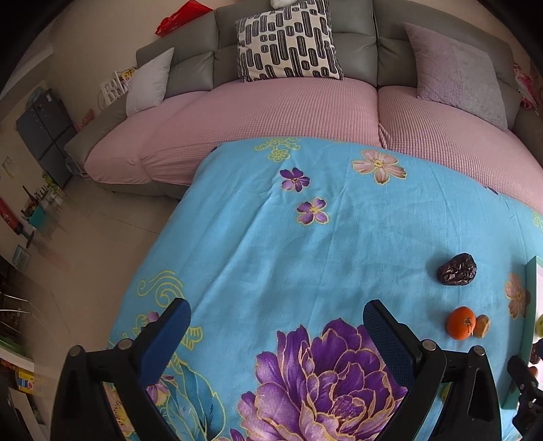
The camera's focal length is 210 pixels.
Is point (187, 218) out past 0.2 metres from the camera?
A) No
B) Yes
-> B
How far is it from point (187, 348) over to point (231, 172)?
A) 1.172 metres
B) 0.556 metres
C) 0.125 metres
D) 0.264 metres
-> D
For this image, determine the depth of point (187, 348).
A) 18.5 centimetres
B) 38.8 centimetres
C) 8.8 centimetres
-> A
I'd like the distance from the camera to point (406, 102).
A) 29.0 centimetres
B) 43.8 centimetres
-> B
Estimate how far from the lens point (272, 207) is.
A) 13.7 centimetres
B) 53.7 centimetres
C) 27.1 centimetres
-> C
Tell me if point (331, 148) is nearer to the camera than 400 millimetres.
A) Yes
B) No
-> A
